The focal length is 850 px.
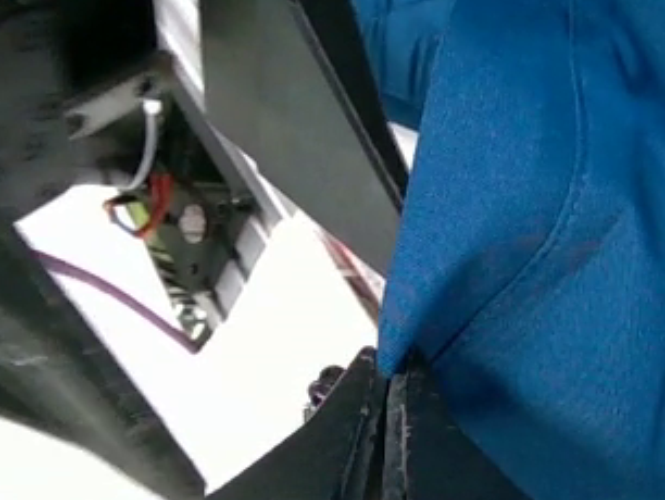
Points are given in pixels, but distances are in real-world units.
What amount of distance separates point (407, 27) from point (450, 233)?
0.570 ft

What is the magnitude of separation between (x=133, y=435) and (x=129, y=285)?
386mm

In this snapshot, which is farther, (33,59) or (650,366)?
(33,59)

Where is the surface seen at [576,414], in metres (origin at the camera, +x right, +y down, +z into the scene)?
(0.043, 0.029, 0.146)

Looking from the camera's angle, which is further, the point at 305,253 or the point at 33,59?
the point at 305,253

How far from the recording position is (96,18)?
0.191 m

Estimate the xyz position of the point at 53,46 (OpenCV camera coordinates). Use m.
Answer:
(-0.055, -0.041, 0.178)

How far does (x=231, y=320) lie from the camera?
0.435 meters

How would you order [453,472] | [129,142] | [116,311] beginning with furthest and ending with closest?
[116,311] > [129,142] > [453,472]

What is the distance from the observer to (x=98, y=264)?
1.820 ft

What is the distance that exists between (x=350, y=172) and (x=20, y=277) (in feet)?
0.228

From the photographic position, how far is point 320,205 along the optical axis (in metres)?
0.195

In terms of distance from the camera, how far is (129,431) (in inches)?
5.79

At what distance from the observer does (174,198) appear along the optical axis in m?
0.471

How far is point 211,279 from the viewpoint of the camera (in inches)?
17.66

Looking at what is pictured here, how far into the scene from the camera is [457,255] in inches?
5.43

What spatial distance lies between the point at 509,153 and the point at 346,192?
0.049 metres

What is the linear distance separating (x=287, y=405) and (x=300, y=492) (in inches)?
12.43

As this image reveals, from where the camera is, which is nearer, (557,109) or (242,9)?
(557,109)

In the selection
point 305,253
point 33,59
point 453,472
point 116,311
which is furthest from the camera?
point 116,311

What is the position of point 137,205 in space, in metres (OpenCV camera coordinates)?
(-0.109, -0.025, 0.500)

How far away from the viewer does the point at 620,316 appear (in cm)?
15.0
